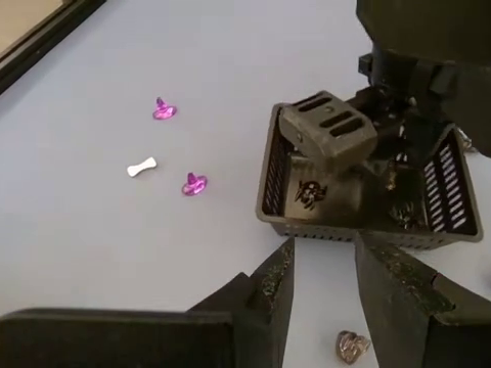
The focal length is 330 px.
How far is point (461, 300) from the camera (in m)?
0.062
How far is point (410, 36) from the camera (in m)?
0.115
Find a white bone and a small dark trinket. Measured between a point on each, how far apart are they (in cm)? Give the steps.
White bone: at (134, 170), depth ≈ 30.0 cm
Small dark trinket: at (311, 193), depth ≈ 29.3 cm
Gap across the image ≈ 16.1 cm
Depth gap = 30.0 - 29.3 = 0.7 cm
Straight-line distance = √(gap across the image² + depth gap²) = √(16.1² + 0.7²) = 16.1 cm
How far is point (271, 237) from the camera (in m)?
0.273
